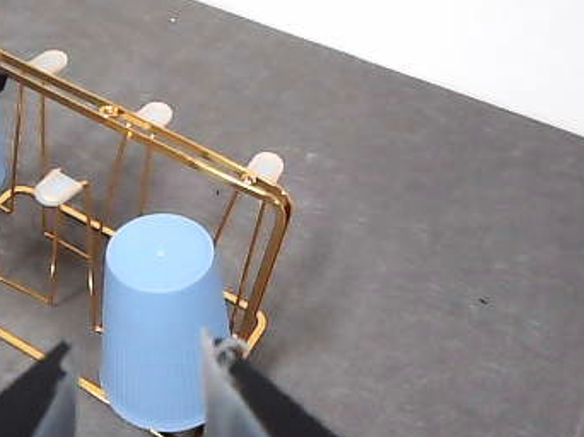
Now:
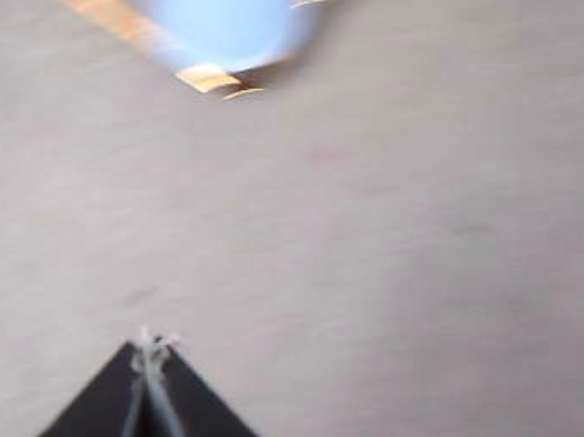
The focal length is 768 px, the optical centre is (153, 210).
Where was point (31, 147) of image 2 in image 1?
out of view
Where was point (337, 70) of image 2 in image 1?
hidden
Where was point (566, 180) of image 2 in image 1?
out of view
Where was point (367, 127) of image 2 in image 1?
out of view
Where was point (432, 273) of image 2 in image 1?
out of view
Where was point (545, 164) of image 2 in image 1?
out of view
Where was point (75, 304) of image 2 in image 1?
out of view
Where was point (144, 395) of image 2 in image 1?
on the gripper
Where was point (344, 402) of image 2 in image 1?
out of view
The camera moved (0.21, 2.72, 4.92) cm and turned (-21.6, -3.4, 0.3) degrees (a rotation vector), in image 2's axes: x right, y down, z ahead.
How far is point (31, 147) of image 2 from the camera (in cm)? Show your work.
In image 1: out of view, so can't triangulate
Depth: about 42.3 cm
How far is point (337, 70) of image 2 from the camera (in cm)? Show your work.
In image 1: hidden, so can't triangulate
Depth: about 45.9 cm
